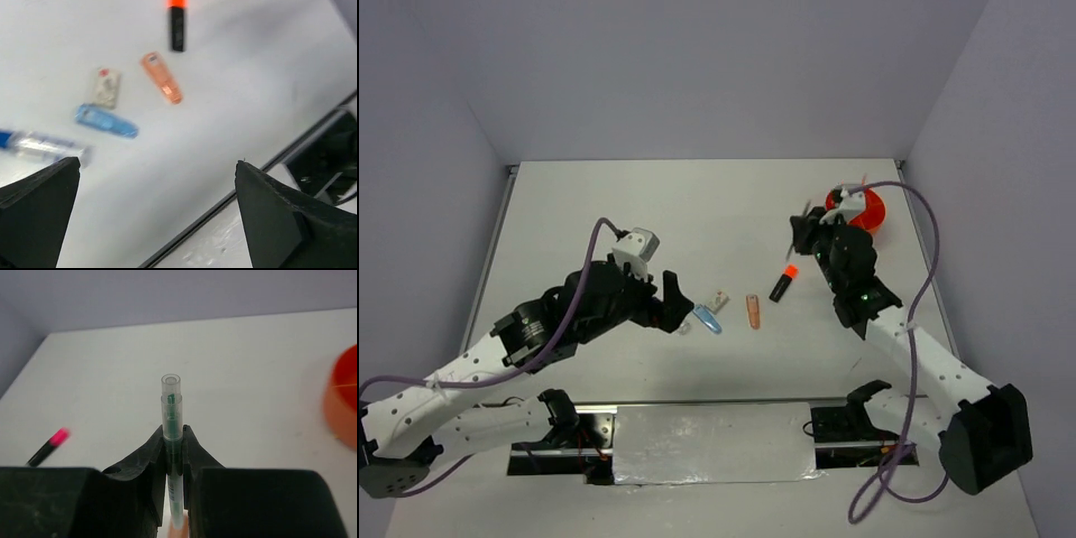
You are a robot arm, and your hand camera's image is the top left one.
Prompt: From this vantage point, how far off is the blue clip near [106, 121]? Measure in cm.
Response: 38.4 centimetres

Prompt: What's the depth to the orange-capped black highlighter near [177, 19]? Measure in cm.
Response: 45.7 centimetres

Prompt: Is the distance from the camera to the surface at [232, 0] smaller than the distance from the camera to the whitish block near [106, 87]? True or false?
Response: false

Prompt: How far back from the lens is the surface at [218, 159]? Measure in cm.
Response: 44.8 centimetres

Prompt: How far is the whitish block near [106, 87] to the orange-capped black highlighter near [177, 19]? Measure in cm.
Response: 16.8 centimetres

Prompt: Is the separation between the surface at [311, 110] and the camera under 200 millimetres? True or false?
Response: false

